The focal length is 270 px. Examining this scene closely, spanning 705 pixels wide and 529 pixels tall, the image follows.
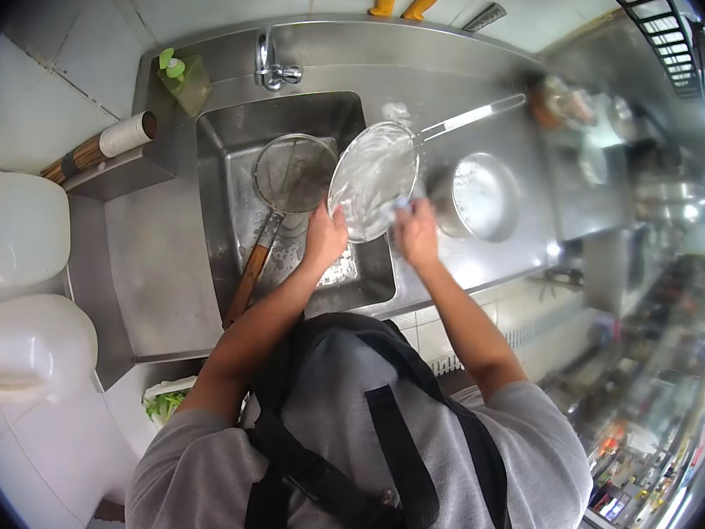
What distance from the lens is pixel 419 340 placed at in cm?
151.9

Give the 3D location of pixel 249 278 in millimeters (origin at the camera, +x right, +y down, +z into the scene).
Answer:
(-214, 30, 540)

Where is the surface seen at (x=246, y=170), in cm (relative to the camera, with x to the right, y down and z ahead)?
(-30.9, -27.0, 71.9)

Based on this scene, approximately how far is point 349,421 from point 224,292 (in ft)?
1.448

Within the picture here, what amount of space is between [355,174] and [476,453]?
0.431 metres

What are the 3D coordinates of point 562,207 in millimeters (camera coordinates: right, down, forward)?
(638, -173, 638)

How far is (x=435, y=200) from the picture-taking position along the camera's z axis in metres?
0.540

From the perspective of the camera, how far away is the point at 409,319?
1.508 metres

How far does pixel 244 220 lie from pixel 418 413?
2.220 feet

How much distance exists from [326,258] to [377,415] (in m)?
0.254

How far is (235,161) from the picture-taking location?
706mm

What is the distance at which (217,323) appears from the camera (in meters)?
0.480

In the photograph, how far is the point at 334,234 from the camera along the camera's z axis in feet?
1.338

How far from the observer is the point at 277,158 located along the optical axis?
2.313 ft

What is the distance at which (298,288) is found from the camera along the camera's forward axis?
1.289 feet

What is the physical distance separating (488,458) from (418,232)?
0.378 m

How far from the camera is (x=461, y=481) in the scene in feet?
0.449
